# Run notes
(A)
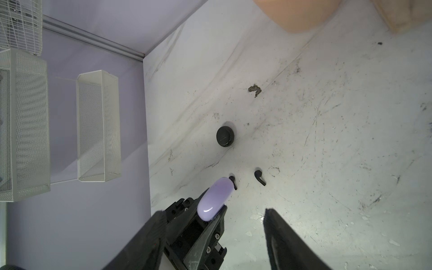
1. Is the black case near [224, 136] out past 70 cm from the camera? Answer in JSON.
{"value": false}
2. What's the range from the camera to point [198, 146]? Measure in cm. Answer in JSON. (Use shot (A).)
{"value_cm": 46.0}
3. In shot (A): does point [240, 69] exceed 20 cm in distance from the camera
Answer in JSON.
{"value": true}
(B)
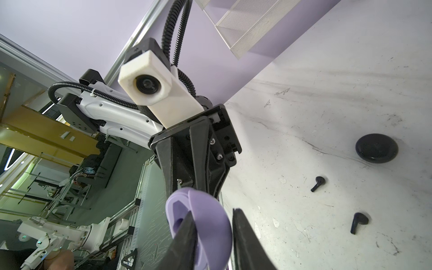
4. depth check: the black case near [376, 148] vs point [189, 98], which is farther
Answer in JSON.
{"value": "black case near [376, 148]"}
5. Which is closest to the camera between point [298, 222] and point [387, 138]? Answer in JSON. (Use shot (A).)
{"value": "point [387, 138]"}
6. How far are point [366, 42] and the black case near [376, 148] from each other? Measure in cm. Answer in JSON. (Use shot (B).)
{"value_cm": 27.9}
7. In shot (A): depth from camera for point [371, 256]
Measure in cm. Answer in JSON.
{"value_cm": 22.2}
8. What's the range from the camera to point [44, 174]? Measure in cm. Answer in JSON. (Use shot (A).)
{"value_cm": 38.5}
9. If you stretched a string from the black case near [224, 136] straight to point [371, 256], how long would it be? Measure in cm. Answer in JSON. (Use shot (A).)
{"value_cm": 29.8}
